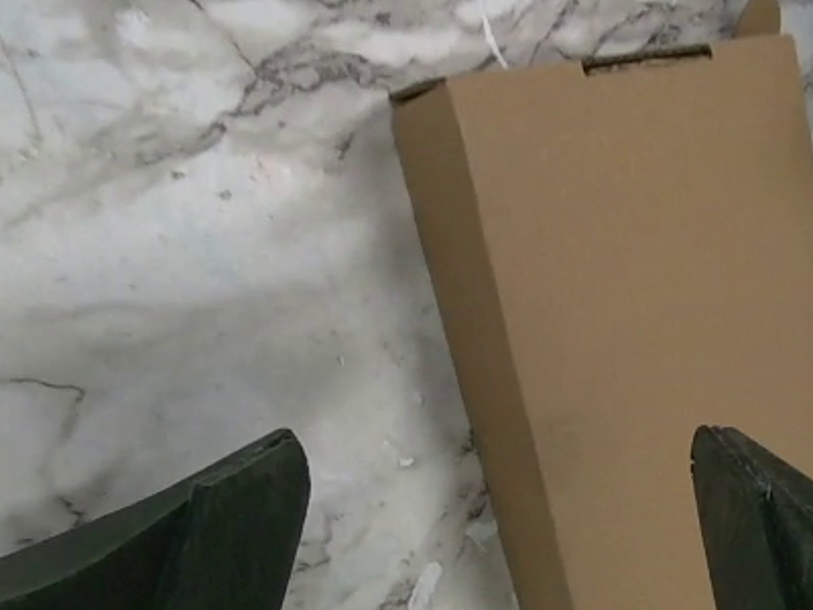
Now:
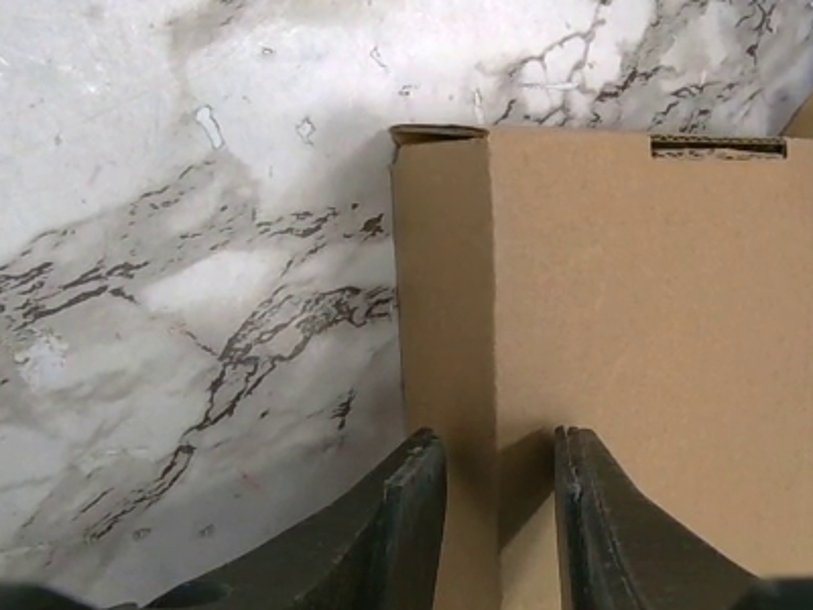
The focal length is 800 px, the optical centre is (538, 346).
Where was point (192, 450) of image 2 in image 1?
[224, 129]
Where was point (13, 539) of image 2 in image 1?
[89, 139]
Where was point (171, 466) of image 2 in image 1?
[207, 135]
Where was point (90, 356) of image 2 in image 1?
[164, 34]
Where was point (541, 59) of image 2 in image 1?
out of view
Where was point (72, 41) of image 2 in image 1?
out of view
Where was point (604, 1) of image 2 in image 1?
out of view
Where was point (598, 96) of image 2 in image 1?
out of view
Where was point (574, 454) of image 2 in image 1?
on the gripper
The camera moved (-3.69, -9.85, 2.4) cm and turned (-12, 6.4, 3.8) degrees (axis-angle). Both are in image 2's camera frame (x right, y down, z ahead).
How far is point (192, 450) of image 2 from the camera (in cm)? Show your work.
Match in image 1: (224, 129)
Lens distortion: small
With the camera's turn undone = (224, 129) rotated by (12, -6.4, -3.8) degrees = (61, -55)
Shift in y = -55 - 450 = -505 px
Pixels from centre = -55 - 346 = -401 px
Depth = (focal length * move down - pixels from centre * move ahead) / shift = (800 * (-9.85) - (-401) * 2.4) / (-505) = (-7880 - (-962.4)) / (-505) = -6917.6 / (-505) = 13.7 cm
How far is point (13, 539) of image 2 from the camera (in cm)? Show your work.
Match in image 1: (89, 139)
Lens distortion: small
With the camera's turn undone = (89, 139) rotated by (12, -6.4, -3.8) degrees = (-103, -38)
Shift in y = -38 - 539 = -577 px
Pixels from centre = -38 - 346 = -384 px
Depth = (focal length * move down - pixels from centre * move ahead) / shift = (800 * (-9.85) - (-384) * 2.4) / (-577) = (-7880 - (-921.6)) / (-577) = -6958.4 / (-577) = 12.1 cm
